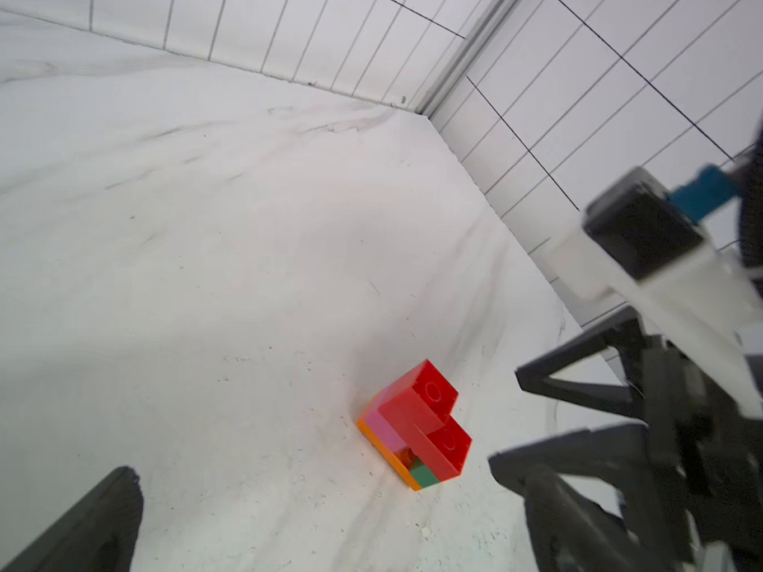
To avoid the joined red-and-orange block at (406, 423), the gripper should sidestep left.
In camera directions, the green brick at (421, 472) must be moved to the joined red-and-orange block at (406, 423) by 1.2 cm to the left, 3.6 cm up and 1.0 cm back.
